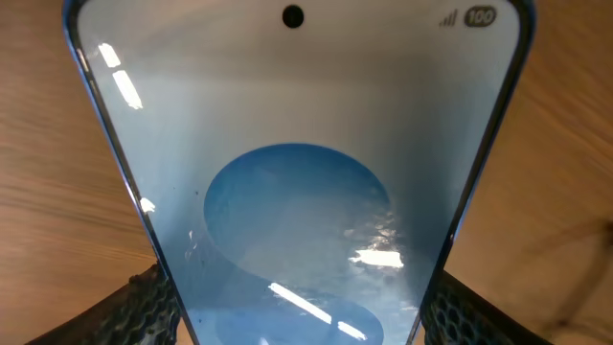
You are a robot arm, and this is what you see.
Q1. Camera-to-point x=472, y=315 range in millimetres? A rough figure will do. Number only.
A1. 67

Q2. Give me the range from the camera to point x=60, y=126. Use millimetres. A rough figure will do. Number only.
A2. 136

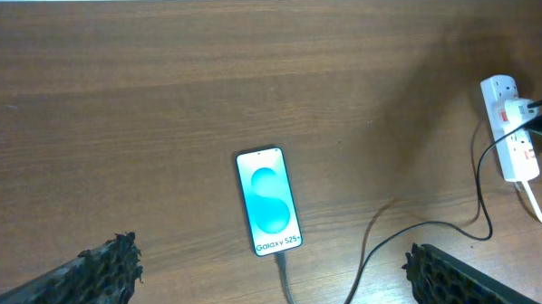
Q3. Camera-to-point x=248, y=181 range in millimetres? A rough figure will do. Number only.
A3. 457

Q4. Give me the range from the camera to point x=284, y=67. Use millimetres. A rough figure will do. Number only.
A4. 514

